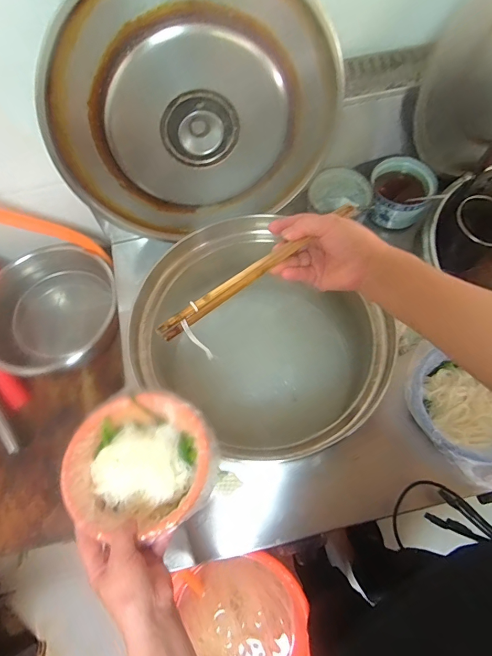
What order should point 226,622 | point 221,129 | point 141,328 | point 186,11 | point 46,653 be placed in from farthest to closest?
1. point 46,653
2. point 226,622
3. point 141,328
4. point 221,129
5. point 186,11

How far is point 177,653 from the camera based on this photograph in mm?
411

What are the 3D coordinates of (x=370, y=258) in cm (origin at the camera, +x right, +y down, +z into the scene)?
(13.1, -7.4, 42.7)

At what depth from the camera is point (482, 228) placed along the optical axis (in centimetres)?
85.1

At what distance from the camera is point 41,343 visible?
0.858 meters

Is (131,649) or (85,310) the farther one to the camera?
(85,310)

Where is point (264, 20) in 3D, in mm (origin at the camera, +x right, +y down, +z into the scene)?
(24, -415, 543)

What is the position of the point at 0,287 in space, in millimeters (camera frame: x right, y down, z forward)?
(-504, -82, 827)

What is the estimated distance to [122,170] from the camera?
2.212 feet

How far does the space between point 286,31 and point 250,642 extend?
137.2cm

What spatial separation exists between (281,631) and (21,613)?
843 mm

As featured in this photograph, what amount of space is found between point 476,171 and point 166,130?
1.950 ft

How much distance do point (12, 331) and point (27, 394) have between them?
135 millimetres

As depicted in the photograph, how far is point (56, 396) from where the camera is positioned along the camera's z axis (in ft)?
2.896

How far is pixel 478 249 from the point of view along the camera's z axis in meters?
0.900

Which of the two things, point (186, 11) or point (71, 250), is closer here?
point (186, 11)

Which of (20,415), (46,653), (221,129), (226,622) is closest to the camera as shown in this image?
(221,129)

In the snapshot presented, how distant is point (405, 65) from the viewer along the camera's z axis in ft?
2.184

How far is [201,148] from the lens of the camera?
64.0cm

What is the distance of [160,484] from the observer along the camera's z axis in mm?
548

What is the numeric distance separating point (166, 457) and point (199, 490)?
0.096 meters

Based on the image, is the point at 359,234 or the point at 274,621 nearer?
the point at 359,234

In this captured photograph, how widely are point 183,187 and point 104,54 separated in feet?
0.750
